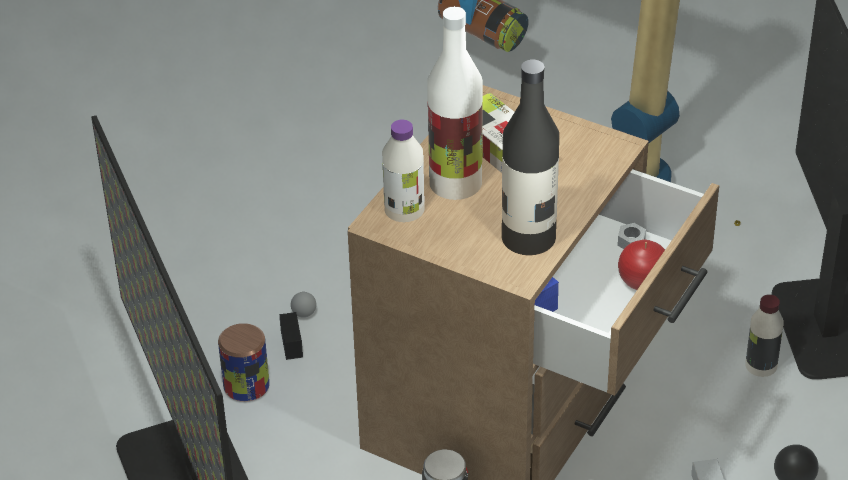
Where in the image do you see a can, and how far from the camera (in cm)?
[244, 362], 322.8 cm

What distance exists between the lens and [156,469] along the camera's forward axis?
318.0 cm

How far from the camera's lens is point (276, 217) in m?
3.612

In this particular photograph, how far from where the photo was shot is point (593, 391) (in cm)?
317.2

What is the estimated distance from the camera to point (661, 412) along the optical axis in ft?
10.702

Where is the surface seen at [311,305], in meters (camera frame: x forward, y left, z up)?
(3.406, 0.185, -0.108)

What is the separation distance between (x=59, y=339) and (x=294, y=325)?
0.392 metres

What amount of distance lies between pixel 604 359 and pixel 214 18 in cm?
149.7

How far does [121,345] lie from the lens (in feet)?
11.123

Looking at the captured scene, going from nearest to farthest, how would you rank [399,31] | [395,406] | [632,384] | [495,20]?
[395,406], [632,384], [495,20], [399,31]

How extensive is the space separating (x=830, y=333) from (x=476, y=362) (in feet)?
2.362

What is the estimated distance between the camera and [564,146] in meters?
3.030

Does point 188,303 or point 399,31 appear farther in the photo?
point 399,31

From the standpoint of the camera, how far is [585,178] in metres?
2.978

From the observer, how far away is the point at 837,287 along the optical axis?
129.39 inches

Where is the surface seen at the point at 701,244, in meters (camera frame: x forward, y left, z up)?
(3.008, -0.403, -0.007)

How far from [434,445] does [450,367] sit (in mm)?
187

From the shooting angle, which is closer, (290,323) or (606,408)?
(606,408)
